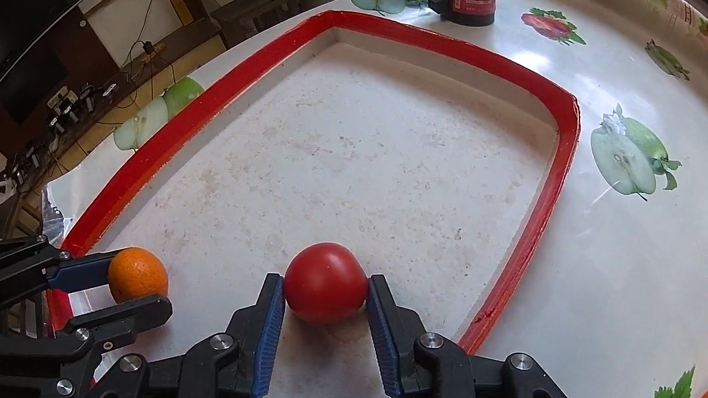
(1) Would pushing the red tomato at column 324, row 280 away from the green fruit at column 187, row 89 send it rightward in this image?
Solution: Yes.
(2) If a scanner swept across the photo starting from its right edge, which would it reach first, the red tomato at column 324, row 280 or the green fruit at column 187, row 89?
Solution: The red tomato.
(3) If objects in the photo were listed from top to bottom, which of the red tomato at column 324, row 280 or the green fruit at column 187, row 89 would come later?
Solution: The red tomato.
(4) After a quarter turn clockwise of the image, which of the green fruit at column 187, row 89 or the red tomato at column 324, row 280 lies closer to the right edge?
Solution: The green fruit.
